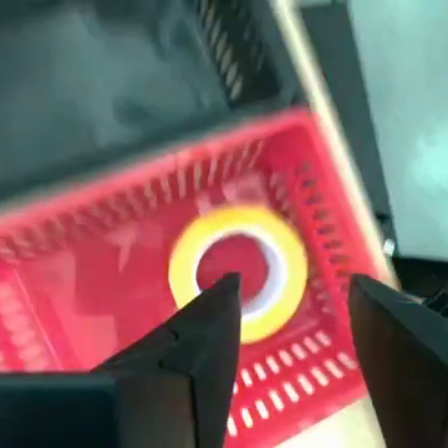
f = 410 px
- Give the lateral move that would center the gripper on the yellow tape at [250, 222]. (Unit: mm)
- Approximately 15 mm left.
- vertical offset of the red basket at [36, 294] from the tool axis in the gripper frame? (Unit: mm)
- Shift 38 mm down.
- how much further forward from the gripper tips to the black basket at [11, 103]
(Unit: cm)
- Roughly 9.3 cm.
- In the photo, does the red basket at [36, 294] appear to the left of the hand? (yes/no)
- Yes
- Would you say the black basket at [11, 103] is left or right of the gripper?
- Should be left.
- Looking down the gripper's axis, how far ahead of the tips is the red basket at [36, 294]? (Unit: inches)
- Still 2.5 in.
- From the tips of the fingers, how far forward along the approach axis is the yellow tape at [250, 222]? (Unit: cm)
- The yellow tape at [250, 222]: 7.8 cm.
